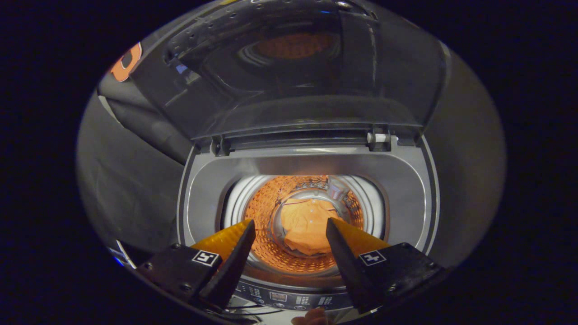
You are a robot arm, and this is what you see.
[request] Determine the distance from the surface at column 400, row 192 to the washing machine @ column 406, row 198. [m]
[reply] 0.014 m.
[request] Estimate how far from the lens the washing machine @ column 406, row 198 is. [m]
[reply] 0.129 m.
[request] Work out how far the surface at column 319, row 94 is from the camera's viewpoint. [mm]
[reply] 127 mm.
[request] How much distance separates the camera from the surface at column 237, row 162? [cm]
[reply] 19.2 cm.
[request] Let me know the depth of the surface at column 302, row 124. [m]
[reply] 0.162 m.
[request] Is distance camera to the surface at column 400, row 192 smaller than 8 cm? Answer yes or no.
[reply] No.
